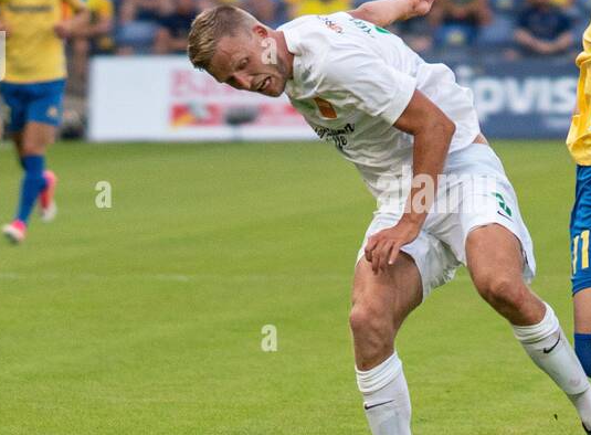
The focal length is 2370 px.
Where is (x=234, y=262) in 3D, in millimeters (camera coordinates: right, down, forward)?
(-412, 304, 16160)

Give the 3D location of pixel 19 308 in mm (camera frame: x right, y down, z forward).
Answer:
(-1591, 527, 13801)

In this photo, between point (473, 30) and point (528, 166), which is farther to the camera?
point (473, 30)

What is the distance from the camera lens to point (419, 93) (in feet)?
25.3

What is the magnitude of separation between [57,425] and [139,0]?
67.0ft

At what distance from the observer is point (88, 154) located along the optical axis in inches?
1039

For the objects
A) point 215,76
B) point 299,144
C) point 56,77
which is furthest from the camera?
point 299,144

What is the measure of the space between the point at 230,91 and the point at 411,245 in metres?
20.5

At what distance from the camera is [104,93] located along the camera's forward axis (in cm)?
2825

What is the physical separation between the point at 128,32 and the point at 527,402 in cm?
2003

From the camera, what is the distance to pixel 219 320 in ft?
43.2

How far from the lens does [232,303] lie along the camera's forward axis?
14.0 metres

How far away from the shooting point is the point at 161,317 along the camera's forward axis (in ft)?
43.9

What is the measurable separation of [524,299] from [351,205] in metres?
12.2

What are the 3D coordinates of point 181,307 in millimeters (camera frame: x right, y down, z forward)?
(-658, 522, 13808)

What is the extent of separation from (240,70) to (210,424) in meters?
2.73

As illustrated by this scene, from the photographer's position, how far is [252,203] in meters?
20.5

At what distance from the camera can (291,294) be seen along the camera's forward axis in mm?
14319

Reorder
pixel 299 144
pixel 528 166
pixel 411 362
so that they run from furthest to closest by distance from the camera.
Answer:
pixel 299 144
pixel 528 166
pixel 411 362

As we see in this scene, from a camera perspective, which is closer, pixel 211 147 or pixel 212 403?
pixel 212 403

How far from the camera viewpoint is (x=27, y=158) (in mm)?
17955

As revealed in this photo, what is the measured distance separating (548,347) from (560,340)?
3.1 inches

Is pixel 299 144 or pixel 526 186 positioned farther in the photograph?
pixel 299 144
